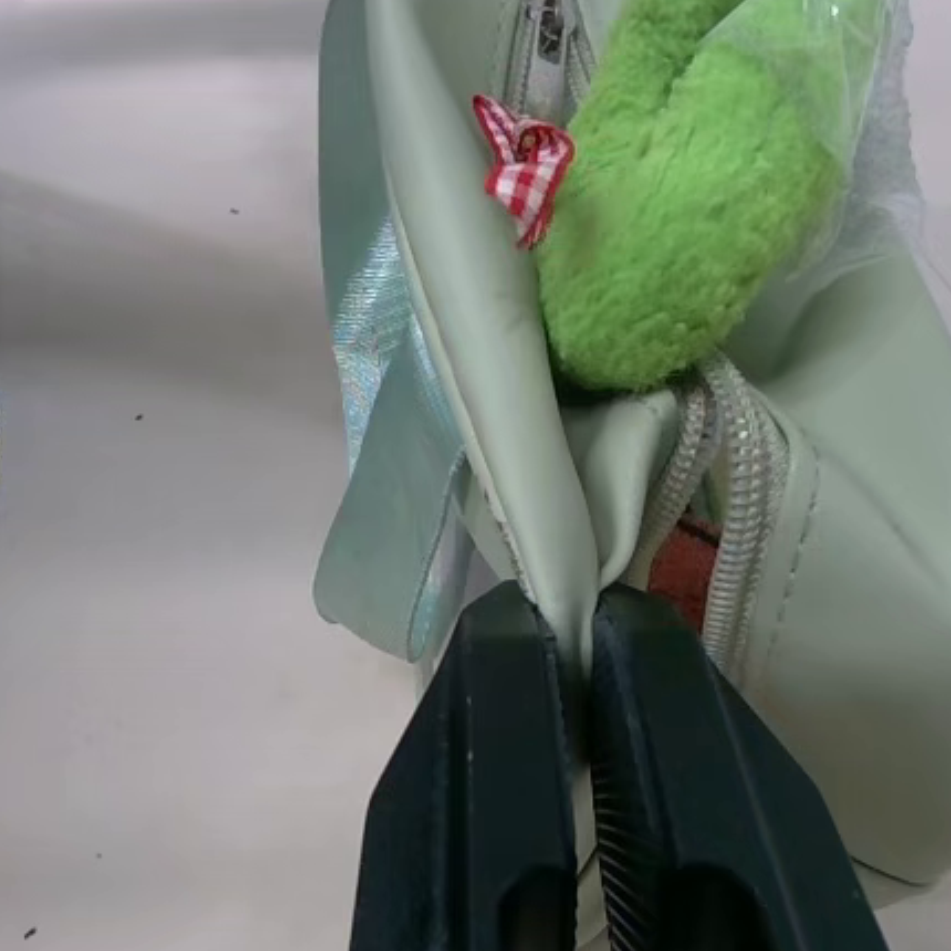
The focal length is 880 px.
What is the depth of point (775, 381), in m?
0.12
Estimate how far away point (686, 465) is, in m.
0.10
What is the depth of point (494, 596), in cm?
9.0
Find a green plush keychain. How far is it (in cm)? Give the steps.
Pixel: (702, 182)
Edge pixels: (576, 144), (832, 213)
Size in pixels = √((832 - 576)² + (213 - 144)²) = 265 px
Actual size ≈ 3.0 cm
Distance from the camera = focal length · actual size / size in pixels = 880 · 3.0 / 265 = 10.0 cm
